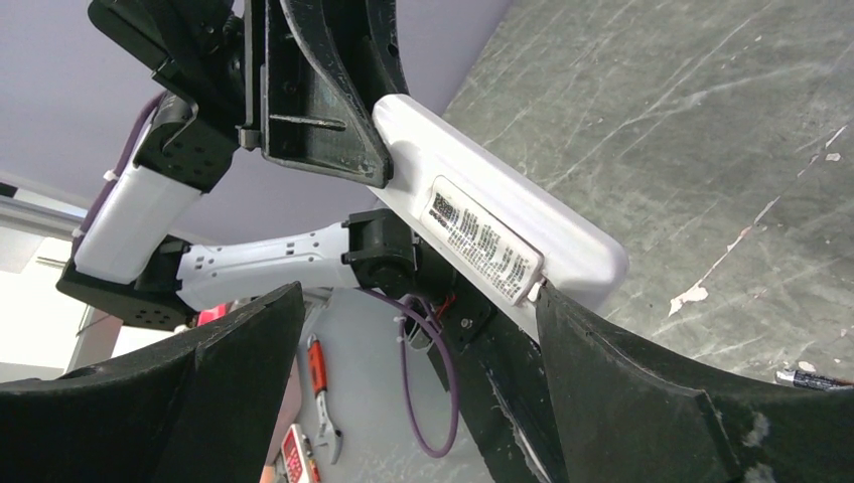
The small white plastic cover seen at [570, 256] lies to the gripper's right.
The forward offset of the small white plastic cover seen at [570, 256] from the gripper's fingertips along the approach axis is 1.0 cm.
